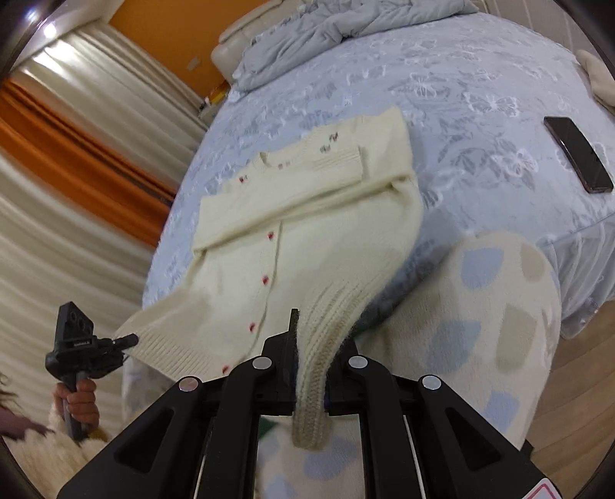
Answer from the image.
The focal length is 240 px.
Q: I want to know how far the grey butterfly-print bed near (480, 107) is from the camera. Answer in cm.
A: about 28.0 centimeters
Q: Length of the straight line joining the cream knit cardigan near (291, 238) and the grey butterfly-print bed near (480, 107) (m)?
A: about 0.419 meters
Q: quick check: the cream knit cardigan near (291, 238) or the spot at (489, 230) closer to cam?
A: the spot at (489, 230)
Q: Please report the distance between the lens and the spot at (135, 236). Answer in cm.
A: about 123.1 centimeters
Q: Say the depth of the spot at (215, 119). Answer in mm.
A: about 1165 millimeters
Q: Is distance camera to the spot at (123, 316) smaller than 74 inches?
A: yes
